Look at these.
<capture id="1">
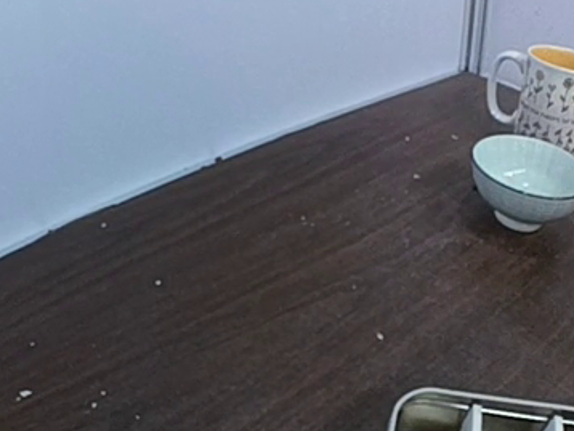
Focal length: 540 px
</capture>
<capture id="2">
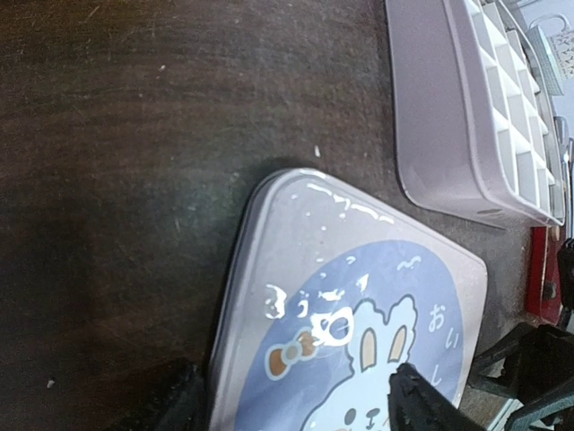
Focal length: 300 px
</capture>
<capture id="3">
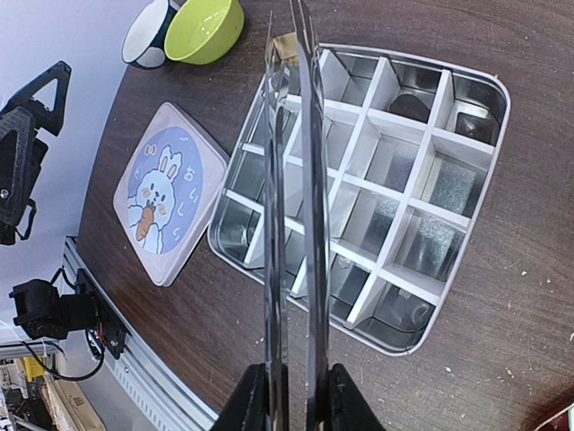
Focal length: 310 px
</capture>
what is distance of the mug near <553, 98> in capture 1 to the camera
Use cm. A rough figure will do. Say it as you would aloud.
fifty-one centimetres
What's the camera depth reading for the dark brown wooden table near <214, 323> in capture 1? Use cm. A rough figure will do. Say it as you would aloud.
thirty-eight centimetres
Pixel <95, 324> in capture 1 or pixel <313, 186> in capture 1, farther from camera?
pixel <313, 186> in capture 1
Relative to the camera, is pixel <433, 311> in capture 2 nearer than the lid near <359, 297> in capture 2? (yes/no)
no
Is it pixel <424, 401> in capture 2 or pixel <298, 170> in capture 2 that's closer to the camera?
pixel <424, 401> in capture 2
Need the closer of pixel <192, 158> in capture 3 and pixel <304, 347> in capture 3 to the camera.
pixel <304, 347> in capture 3
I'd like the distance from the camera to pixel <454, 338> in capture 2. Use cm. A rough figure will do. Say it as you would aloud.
seventeen centimetres
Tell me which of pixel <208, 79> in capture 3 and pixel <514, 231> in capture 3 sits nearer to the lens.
pixel <514, 231> in capture 3
